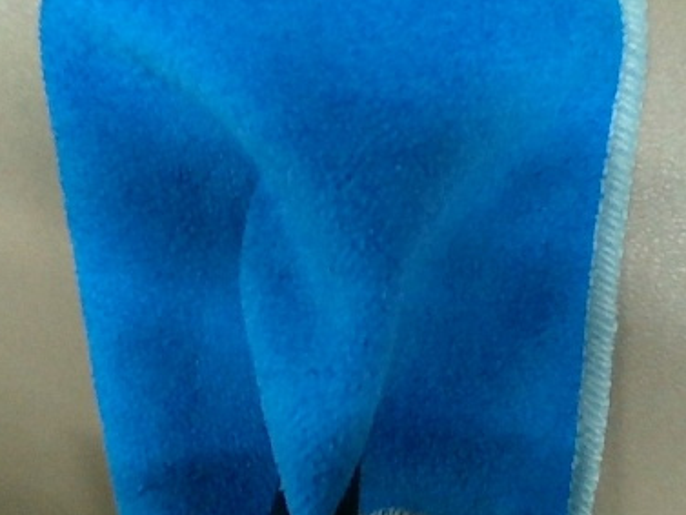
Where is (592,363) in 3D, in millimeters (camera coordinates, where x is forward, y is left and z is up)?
(151, -54, -23)

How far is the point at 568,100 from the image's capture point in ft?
0.465

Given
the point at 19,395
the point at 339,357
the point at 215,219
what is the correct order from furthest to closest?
the point at 19,395, the point at 215,219, the point at 339,357

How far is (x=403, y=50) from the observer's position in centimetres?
13.7

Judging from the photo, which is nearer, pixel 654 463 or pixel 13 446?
pixel 654 463

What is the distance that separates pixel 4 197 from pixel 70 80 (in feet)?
0.152

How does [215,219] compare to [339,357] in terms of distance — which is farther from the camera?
[215,219]

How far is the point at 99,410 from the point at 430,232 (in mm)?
87

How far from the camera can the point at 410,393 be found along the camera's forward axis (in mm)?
150

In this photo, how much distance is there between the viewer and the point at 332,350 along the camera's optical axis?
134 mm

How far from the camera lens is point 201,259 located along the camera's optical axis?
0.156 metres

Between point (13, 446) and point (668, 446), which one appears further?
point (13, 446)

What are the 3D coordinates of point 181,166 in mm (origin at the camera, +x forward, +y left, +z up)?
(153, 35, 20)

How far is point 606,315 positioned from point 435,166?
5.1 centimetres

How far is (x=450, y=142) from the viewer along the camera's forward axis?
0.136 metres

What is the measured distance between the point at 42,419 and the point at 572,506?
133 millimetres

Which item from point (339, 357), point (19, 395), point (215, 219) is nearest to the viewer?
point (339, 357)

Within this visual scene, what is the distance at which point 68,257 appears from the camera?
0.181 meters

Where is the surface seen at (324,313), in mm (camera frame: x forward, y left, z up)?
(136, 3, -11)

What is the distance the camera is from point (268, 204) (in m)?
0.145

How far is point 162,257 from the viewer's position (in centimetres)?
15.6

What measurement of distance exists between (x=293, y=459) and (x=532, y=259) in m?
0.063

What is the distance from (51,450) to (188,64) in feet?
0.358
